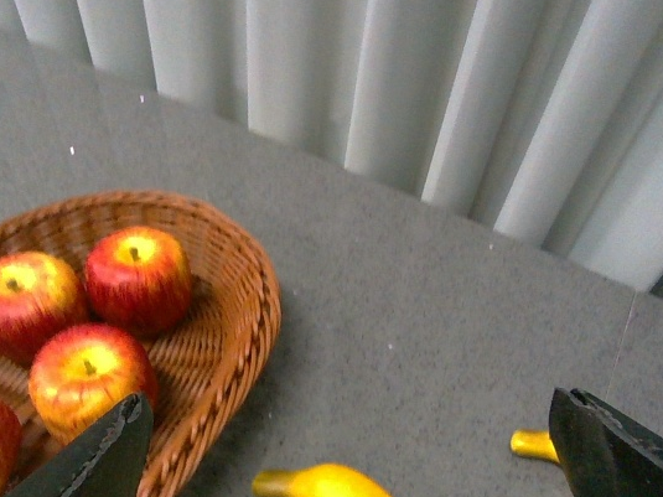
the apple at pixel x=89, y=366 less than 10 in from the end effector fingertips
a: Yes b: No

a

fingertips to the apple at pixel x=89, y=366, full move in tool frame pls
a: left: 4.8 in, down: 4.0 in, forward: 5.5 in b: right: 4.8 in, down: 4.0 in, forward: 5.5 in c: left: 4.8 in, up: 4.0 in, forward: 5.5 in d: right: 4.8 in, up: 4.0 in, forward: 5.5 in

a

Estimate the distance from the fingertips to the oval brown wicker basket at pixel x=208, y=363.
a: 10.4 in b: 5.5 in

a

